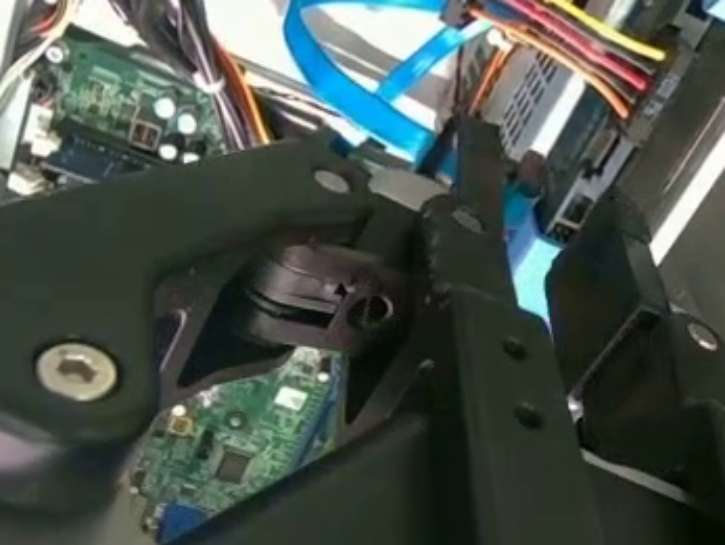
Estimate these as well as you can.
Pick the nearer of the spot at pixel (715, 80) and the spot at pixel (496, 90).
Options: the spot at pixel (496, 90) | the spot at pixel (715, 80)
the spot at pixel (715, 80)
Give the 3D distance separating the spot at pixel (21, 178) and the spot at pixel (218, 222).
Options: 59 cm | 27 cm
27 cm
At what distance from the camera does the spot at pixel (400, 316) appear?
Options: 104 cm | 49 cm | 23 cm | 11 cm
11 cm
